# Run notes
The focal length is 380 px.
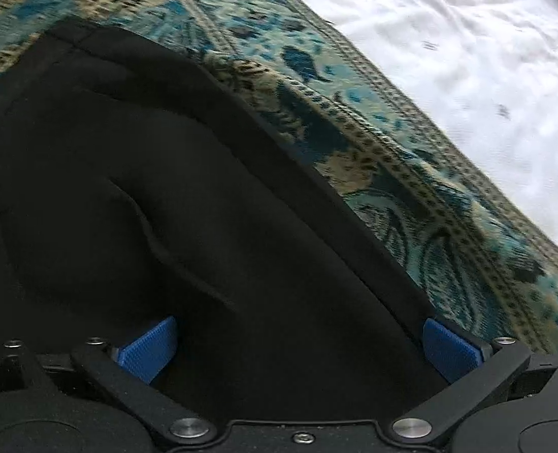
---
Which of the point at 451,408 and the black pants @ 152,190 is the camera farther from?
the black pants @ 152,190
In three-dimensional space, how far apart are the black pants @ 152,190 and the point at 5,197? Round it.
8 cm
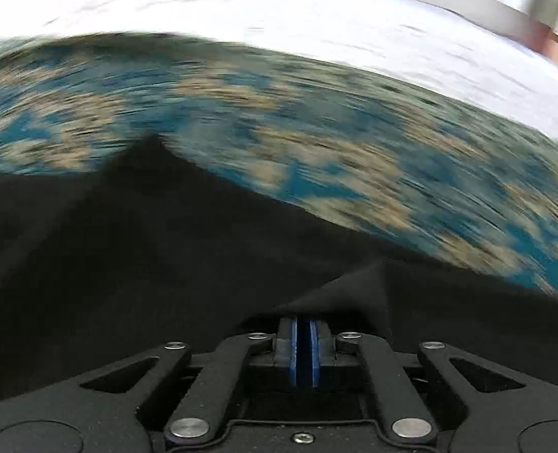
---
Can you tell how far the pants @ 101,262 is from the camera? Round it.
16 cm
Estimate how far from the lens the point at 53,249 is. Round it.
15 cm
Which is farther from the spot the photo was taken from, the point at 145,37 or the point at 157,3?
the point at 157,3
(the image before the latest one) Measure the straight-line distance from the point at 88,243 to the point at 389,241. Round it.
13 cm
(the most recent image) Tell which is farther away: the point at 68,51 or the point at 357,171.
the point at 68,51
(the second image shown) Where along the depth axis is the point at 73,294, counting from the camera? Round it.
15 cm
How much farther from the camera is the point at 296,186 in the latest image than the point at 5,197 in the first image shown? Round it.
10 cm
